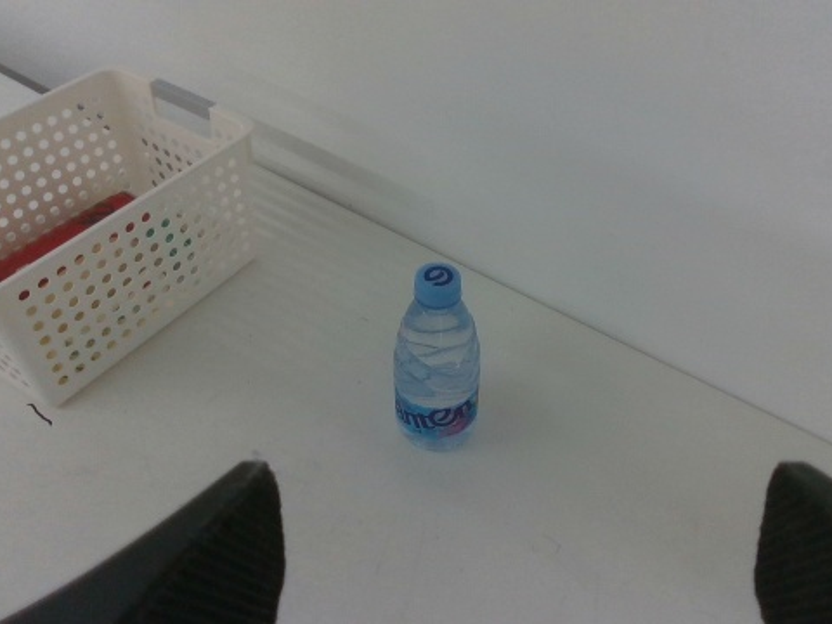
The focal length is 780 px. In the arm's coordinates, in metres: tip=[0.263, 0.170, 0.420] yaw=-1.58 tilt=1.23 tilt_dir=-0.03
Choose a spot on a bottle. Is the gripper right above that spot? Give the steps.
Bottle: pixel (437, 354)
Spot straight below the gripper: below the picture
Offset right in the picture: about -0.021 m
Offset up in the picture: about 0.329 m
Picture right, in the arm's axes = (cos(yaw), sin(yaw)) = (cos(-1.58), sin(-1.58)) = (-0.009, -1.000)
Picture up, in the arm's axes = (-sin(yaw), cos(yaw)) = (1.000, -0.009)
Move = offset right * picture right + offset up * picture up = -0.021 * (-0.009, -1.000) + 0.329 * (1.000, -0.009) = (0.329, 0.018) m
New position = tip + move = (0.263, 0.170) + (0.329, 0.018) = (0.592, 0.188) m
Length of the move = sqrt(0.329^2 + 0.018^2) = 0.329 m
Lined up (within 0.02 m)? 0.329 >= 0.02, so no
